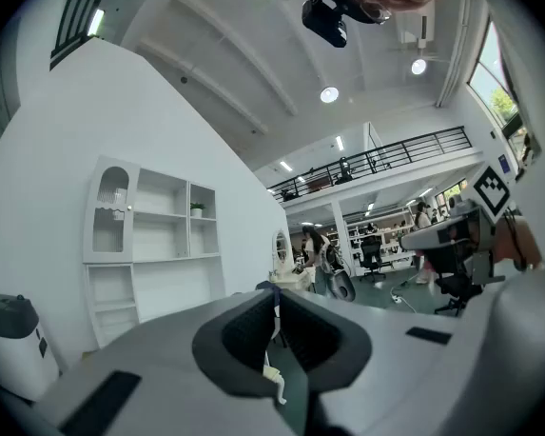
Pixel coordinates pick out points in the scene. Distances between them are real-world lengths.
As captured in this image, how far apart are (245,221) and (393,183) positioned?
4.50 meters

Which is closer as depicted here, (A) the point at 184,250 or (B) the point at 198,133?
(A) the point at 184,250

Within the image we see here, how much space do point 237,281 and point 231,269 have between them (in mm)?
167

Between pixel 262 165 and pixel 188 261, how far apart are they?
5.95m

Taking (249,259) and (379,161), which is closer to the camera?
(249,259)

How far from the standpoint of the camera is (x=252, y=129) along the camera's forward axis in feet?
17.57

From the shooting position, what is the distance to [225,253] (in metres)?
1.61

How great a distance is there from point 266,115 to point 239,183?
4.53m

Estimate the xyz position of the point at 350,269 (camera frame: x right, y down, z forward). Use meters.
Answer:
(2.446, 1.640, 4.036)

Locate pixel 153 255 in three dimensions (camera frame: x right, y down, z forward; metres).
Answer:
(-0.968, 0.307, 0.960)

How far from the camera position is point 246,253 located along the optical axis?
192.1 centimetres

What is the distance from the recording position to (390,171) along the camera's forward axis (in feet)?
11.83

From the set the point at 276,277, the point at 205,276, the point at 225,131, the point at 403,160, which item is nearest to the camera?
the point at 205,276

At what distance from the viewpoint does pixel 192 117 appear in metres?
1.57

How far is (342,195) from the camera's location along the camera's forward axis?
448.4 cm

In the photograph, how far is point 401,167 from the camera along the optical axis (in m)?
3.41

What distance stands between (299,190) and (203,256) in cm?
483.2

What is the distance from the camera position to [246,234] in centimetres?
201.4

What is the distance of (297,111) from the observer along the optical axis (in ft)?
15.66

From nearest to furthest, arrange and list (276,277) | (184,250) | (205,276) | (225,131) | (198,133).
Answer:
(184,250)
(205,276)
(198,133)
(276,277)
(225,131)

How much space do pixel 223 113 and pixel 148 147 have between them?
4.86 m

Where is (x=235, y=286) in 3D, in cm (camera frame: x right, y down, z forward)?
(-44.5, 81.4, 159.9)

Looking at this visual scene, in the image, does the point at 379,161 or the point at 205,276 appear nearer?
the point at 205,276
